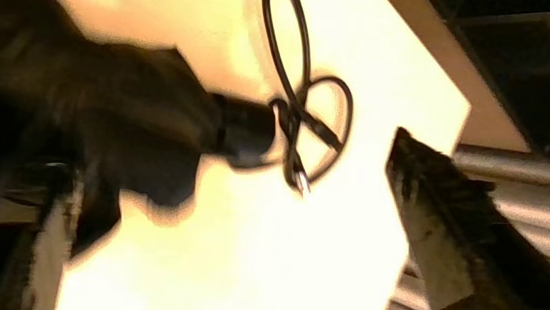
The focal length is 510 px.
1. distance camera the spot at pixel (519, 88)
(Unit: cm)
I'd say 64.0 centimetres.
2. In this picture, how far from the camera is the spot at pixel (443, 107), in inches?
Its depth is about 19.2 inches.
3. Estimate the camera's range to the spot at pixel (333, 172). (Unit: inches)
I'd estimate 15.0 inches.
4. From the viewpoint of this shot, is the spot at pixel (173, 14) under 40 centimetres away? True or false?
True
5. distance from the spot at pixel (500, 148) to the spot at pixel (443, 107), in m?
About 0.303 metres, straight-line.
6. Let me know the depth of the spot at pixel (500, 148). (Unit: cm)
74.8 centimetres, roughly.
